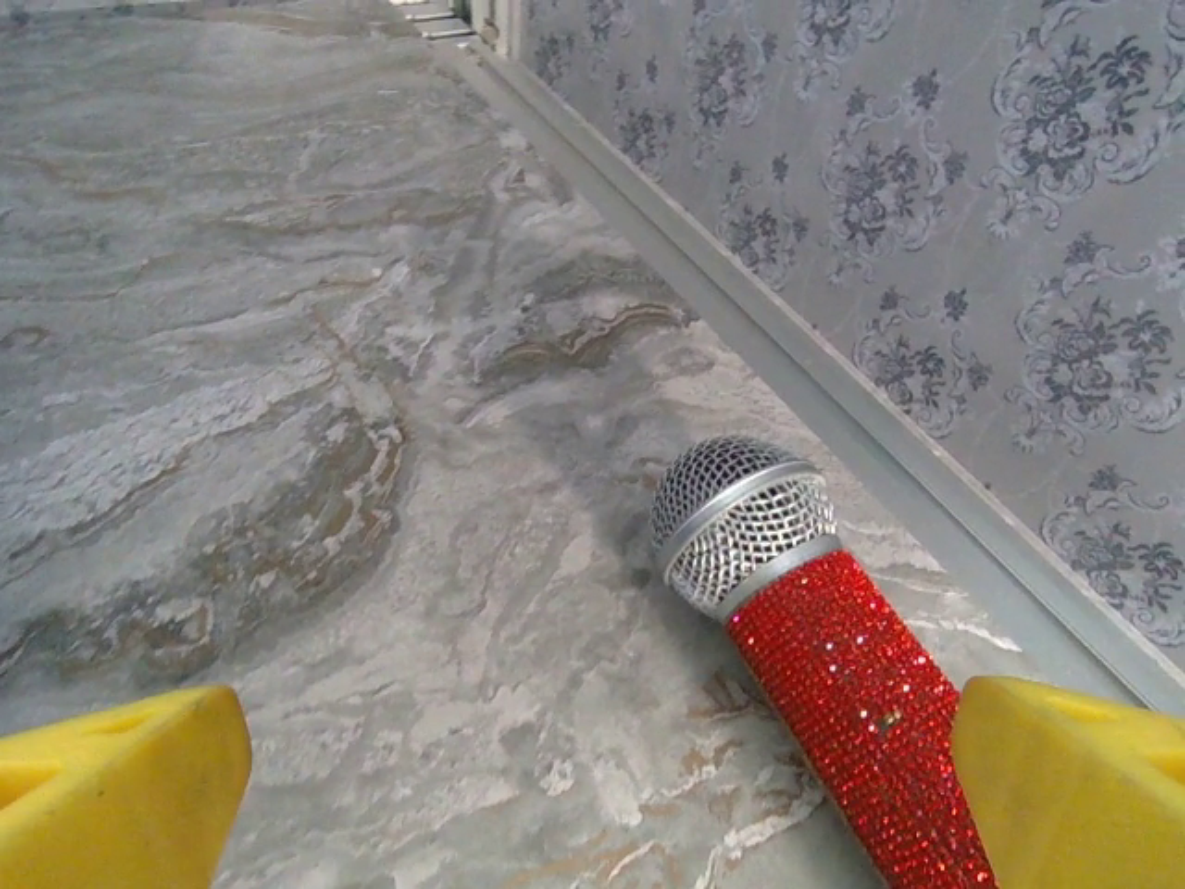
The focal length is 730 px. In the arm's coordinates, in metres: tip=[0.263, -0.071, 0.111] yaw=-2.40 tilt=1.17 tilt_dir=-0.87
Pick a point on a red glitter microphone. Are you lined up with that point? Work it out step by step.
Red glitter microphone: at (743, 519)
Where the gripper would land, going straight down: (568, 876)
Offset right in the image ≈ 0.040 m
Offset up in the image ≈ 0.069 m
Image right, in the arm's axes = (cos(yaw), sin(yaw)) = (cos(-2.40), sin(-2.40)) = (-0.737, -0.675)
Image up, in the arm's axes = (-sin(yaw), cos(yaw)) = (0.675, -0.737)
Move = offset right × image right + offset up × image up = 0.040 × (-0.737, -0.675) + 0.069 × (0.675, -0.737) = (0.017, -0.078) m
Goal = tip + move = (0.263, -0.071) + (0.017, -0.078) = (0.280, -0.149) m
Distance to move = √(0.017² + (-0.078)²) = 0.080 m
Lined up (within 0.02 m)? 0.080 ≥ 0.02, so no
